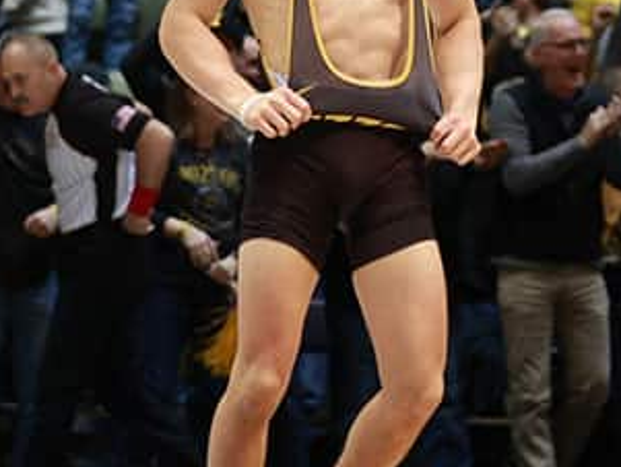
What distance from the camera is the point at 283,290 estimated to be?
6350 mm

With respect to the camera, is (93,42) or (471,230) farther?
(93,42)

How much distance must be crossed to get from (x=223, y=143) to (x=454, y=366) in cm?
128

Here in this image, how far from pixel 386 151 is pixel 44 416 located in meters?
4.62

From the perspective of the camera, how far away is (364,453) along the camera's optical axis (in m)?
6.56

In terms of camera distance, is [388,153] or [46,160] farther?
[46,160]

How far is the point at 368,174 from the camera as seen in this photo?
254 inches

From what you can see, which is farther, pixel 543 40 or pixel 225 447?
pixel 543 40

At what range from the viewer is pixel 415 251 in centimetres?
642

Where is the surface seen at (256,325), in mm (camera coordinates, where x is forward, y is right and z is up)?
(6354, -112, -192)

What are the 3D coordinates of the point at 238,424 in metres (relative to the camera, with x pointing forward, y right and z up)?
(6.44, -0.15, -0.40)

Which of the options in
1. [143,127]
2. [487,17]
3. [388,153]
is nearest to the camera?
[388,153]

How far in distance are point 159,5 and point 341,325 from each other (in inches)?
192

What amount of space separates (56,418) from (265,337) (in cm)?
463

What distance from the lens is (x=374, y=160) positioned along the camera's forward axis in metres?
6.46

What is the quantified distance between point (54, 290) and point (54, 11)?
12.1ft

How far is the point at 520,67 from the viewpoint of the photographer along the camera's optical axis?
13351 millimetres

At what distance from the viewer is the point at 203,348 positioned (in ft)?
39.2

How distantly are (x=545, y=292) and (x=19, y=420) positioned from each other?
221cm

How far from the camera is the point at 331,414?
39.6 ft

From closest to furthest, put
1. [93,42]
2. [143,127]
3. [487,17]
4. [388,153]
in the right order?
[388,153] → [143,127] → [487,17] → [93,42]

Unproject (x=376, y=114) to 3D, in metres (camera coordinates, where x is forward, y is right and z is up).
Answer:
(6.46, 0.14, 0.25)

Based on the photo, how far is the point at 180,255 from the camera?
11.8m
